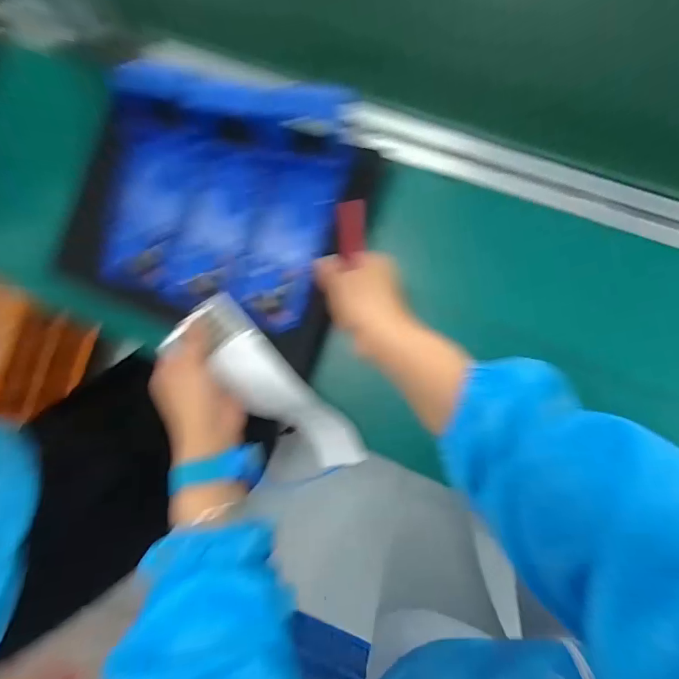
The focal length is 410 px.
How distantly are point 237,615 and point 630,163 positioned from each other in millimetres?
606

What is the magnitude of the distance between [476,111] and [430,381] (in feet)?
1.60

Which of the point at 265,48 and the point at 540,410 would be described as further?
the point at 265,48

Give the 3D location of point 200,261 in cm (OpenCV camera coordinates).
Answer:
(-15.2, -8.5, 44.6)

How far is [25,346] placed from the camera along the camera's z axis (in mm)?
951

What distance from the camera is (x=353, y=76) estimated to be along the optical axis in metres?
0.64

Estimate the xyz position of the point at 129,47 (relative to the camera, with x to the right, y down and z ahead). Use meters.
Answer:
(-0.251, -0.350, 0.489)

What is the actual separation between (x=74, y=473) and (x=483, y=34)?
0.80 metres

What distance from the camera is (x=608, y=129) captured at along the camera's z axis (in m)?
0.49

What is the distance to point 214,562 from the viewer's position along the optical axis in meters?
0.29

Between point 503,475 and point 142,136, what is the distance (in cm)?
47.1

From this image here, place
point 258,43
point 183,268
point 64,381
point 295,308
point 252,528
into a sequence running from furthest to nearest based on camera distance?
1. point 64,381
2. point 258,43
3. point 183,268
4. point 295,308
5. point 252,528

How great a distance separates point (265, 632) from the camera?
0.29 meters

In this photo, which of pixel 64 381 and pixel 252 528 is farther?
pixel 64 381

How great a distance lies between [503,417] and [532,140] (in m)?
0.48

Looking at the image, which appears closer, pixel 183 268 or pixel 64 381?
pixel 183 268

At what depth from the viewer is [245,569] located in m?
0.31

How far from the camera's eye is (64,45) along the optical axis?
1.470ft

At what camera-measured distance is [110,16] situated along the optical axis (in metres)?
0.49

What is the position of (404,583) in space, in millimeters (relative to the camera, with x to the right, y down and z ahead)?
(93, 345, 578)

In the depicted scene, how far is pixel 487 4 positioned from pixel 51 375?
116.3 centimetres

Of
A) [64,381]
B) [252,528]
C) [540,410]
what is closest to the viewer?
[540,410]

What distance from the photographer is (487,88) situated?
575 mm
